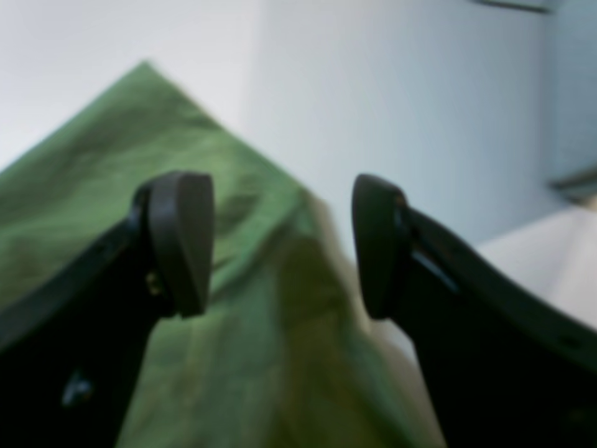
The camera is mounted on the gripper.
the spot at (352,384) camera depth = 0.15 m
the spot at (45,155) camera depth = 0.16 m
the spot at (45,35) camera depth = 0.17 m
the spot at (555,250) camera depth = 0.17 m
